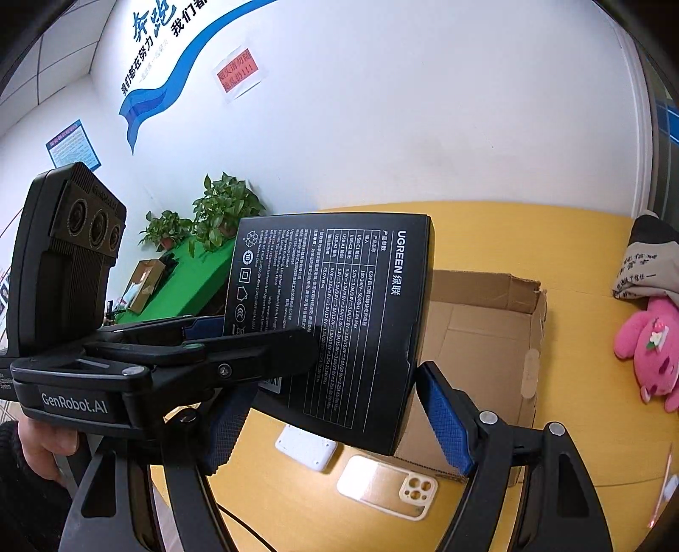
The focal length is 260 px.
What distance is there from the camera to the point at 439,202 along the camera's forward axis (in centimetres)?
83.5

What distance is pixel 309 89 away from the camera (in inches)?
28.11

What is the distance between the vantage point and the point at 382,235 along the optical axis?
0.095m

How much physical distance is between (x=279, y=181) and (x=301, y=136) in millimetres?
289

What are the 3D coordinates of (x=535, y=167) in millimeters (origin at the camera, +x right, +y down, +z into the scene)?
(601, -368, 543)

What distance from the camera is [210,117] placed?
0.968 m

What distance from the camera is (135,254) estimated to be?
6.109ft

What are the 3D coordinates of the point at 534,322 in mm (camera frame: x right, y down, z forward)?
(361, 58, 368)

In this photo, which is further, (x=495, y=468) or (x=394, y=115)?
(x=394, y=115)

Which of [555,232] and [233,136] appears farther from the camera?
[233,136]

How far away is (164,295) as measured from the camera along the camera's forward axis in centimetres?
121.3

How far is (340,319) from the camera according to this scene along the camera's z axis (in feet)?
0.330

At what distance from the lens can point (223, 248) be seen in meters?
1.320

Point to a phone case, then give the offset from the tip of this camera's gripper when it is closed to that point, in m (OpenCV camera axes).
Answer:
(386, 484), offset (0.078, 0.261, 0.186)

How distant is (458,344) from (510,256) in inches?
11.72

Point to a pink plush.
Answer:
[654,353]

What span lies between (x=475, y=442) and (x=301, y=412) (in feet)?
0.241

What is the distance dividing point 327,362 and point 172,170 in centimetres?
189.8

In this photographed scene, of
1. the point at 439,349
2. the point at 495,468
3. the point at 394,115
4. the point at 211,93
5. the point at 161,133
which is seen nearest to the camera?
the point at 495,468
